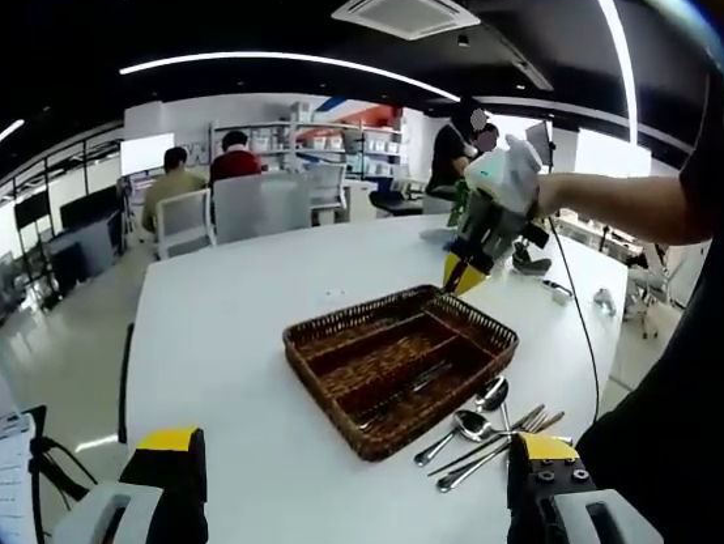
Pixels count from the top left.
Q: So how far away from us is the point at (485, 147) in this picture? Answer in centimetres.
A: Approximately 190.0 cm.
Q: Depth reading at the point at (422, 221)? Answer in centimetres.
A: Approximately 143.7 cm.
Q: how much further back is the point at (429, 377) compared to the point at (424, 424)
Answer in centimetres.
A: 10.4 cm behind.
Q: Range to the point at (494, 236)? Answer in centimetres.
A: Its depth is about 29.9 cm.
